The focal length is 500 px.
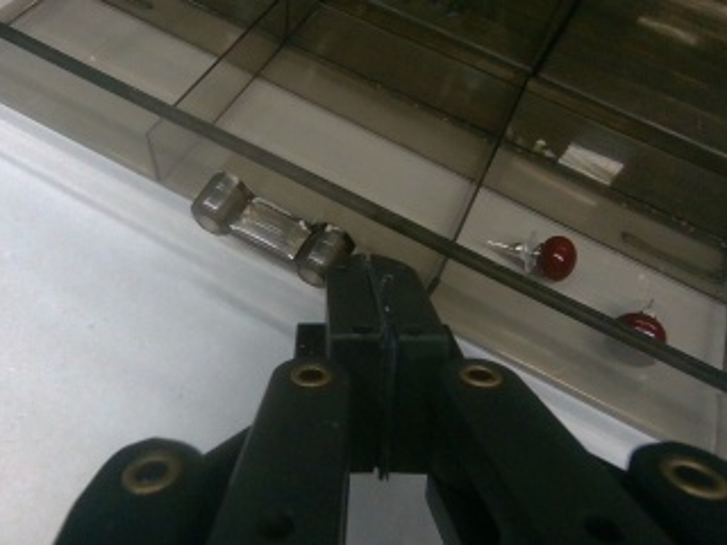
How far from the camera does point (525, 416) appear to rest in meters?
0.058

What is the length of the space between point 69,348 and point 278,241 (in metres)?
0.054

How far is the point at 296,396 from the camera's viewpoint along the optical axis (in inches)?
2.36

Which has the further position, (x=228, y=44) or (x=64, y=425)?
(x=228, y=44)

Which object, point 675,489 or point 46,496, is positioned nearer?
point 675,489

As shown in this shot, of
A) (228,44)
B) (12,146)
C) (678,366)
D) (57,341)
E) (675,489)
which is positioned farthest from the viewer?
(228,44)

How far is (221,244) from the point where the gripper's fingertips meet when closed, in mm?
37

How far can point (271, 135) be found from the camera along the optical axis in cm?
13.9

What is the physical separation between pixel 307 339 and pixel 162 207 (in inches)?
2.48

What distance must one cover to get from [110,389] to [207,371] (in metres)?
0.021

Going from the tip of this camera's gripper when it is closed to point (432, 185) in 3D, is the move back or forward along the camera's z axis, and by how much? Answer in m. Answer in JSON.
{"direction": "forward", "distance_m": 0.028}

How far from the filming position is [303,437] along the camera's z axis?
0.175ft

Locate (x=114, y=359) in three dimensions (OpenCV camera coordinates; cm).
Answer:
(-5.5, 1.9, 10.4)

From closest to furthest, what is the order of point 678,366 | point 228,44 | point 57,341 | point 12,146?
point 678,366 < point 57,341 < point 12,146 < point 228,44

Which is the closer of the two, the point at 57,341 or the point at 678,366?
the point at 678,366

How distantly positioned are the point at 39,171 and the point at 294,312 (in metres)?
0.077

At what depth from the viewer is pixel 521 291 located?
83 millimetres

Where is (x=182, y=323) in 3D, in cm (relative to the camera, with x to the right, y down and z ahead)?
(-4.2, 1.2, 11.0)

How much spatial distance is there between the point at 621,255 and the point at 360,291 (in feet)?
0.301

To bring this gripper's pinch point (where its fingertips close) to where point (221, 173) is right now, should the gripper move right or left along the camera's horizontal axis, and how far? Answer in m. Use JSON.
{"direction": "left", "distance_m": 0.026}

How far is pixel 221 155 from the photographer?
3.57 inches

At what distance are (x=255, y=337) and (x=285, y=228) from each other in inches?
1.21

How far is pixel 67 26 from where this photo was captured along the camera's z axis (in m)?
0.145

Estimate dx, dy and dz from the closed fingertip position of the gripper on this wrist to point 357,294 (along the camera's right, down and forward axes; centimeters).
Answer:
(0.1, -0.3, -3.1)

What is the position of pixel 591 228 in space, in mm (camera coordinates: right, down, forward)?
(63, -12, 143)

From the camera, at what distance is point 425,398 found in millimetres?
70

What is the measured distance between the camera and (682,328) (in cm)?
13.4
